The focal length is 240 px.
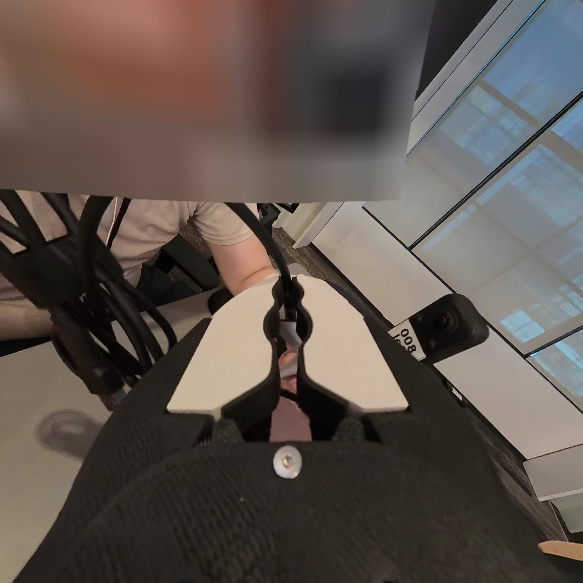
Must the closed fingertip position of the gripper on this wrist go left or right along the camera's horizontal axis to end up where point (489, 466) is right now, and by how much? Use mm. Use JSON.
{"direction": "right", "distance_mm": 44}

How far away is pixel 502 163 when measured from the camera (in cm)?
219.5

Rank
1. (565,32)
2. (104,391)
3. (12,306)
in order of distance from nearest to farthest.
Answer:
(104,391) < (12,306) < (565,32)

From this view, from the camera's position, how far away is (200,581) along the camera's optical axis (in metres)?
0.037

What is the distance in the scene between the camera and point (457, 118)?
2.261 m

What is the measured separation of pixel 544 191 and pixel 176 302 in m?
3.070

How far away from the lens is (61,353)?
0.120m

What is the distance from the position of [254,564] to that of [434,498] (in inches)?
1.31

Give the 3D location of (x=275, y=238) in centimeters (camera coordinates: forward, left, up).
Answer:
(269.1, 17.5, 58.0)

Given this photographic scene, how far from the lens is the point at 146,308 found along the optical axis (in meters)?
0.135

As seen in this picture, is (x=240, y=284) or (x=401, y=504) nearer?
(x=401, y=504)

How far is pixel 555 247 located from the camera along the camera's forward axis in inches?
85.79

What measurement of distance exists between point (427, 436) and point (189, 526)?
5.3 cm

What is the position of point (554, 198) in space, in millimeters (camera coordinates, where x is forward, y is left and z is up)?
(2108, -2262, 802)

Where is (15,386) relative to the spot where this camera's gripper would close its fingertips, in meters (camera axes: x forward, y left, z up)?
(0.094, 0.268, -0.100)

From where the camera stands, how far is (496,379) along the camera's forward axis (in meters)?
2.585

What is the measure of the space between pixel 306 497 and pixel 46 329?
1.581 ft

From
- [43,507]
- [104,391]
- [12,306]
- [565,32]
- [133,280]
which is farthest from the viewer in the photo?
[565,32]

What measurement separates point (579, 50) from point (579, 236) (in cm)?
140.6

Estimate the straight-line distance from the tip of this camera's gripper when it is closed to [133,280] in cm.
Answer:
44.3

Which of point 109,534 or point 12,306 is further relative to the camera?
point 12,306

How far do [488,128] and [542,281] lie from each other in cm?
148.4

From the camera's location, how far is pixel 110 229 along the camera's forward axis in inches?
12.59

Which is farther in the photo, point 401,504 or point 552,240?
point 552,240

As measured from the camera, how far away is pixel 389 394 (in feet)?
0.222

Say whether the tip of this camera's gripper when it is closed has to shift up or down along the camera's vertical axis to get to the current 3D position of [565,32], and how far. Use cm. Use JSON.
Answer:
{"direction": "up", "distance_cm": 196.4}

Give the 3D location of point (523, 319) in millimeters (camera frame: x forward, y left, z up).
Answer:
(2399, -2280, -273)
